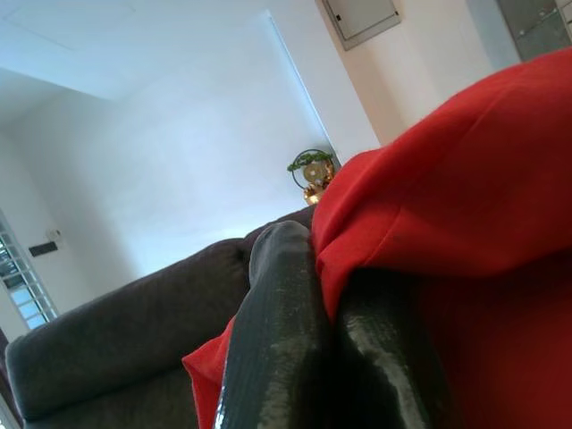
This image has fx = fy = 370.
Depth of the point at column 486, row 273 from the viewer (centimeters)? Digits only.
6.2
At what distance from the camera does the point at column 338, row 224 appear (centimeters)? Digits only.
6.7
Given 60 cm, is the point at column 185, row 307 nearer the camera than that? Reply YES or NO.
NO
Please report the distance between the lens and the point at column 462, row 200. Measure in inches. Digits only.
2.4
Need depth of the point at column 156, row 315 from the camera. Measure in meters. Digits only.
0.832
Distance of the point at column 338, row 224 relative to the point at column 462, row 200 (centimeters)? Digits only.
2.2
